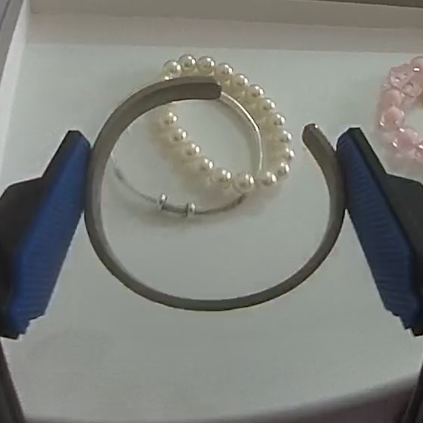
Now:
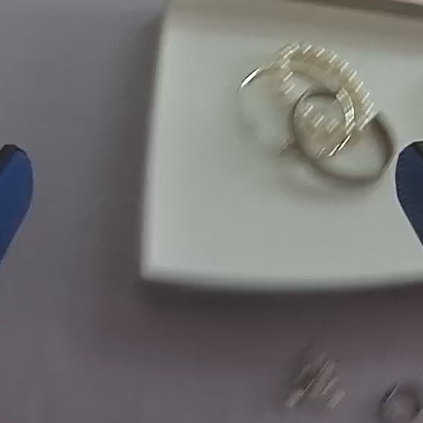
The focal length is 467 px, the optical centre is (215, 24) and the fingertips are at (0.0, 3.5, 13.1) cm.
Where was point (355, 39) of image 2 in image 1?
[277, 34]
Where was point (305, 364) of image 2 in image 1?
out of view
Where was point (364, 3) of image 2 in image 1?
out of view
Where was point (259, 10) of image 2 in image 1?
[148, 7]
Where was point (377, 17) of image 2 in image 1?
[305, 2]
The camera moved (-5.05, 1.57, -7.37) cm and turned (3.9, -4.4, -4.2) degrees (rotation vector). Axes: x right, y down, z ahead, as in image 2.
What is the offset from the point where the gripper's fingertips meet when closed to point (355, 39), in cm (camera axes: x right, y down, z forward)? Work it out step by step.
In image 1: (277, 34)
Lens distortion: too large to triangulate
Depth by eye ≈ 33.3 cm
Right of the camera ≈ 10.3 cm
Down from the camera ≈ 1.2 cm
From the fingertips = (right, down, depth) - fingertips = (10.3, 1.2, 33.3) - (0.0, 3.5, 13.1) = (10.3, -2.3, 20.2) cm
Between the fingers? no
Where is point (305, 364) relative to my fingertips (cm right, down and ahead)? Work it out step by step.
In image 1: out of view, so can't triangulate
Depth by eye ≈ 16.2 cm
Right of the camera ≈ 4.0 cm
Down from the camera ≈ 15.0 cm
From the fingertips = (right, down, depth) - fingertips = (4.0, 15.0, 16.2) - (0.0, 3.5, 13.1) = (4.0, 11.5, 3.1) cm
Between the fingers? no
